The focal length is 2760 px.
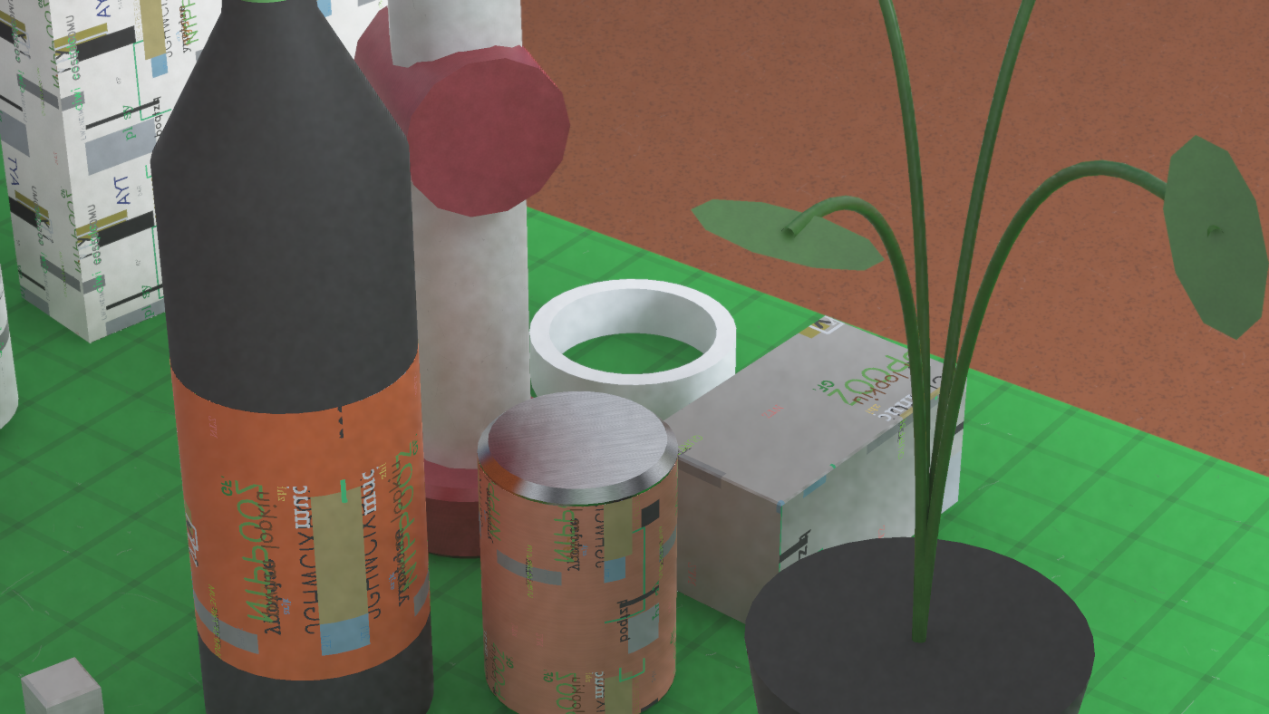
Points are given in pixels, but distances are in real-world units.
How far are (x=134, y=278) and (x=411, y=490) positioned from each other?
0.342m

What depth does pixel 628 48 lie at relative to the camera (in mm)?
3098

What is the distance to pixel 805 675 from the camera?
90.4cm

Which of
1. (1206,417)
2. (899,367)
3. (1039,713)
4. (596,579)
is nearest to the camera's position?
(1039,713)

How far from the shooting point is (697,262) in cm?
268.1

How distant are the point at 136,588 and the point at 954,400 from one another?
412 millimetres

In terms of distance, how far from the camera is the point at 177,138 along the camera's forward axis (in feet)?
3.022

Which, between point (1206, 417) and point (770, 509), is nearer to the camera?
point (770, 509)

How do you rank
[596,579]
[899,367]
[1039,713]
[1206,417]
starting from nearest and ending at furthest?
[1039,713], [596,579], [899,367], [1206,417]

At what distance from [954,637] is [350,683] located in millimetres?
231

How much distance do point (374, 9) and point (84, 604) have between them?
0.357 m

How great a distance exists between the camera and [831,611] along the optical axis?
0.935 metres

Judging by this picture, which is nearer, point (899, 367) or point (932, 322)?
point (899, 367)

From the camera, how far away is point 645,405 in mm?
1217

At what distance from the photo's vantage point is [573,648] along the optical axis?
1020mm

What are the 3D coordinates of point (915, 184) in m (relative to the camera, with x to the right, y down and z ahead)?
(0.086, -0.053, 0.845)

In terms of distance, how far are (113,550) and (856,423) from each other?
311mm

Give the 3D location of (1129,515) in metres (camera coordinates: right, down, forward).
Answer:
(0.209, 0.067, 1.168)

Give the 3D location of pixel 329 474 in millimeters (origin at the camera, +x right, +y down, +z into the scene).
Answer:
(-106, 41, 963)

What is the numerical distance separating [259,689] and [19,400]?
28.9cm

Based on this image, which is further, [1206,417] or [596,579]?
[1206,417]

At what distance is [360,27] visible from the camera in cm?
132.7

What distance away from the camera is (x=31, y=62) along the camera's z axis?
1.229 m
